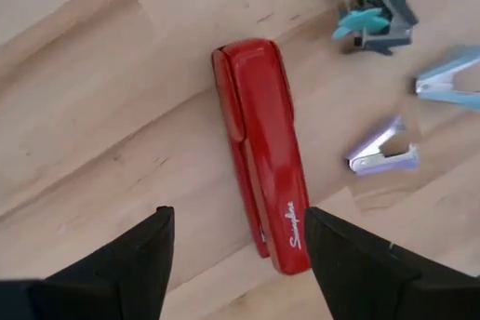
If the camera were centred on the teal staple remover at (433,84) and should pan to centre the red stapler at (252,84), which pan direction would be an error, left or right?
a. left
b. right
b
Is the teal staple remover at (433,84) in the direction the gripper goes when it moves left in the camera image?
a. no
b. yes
a
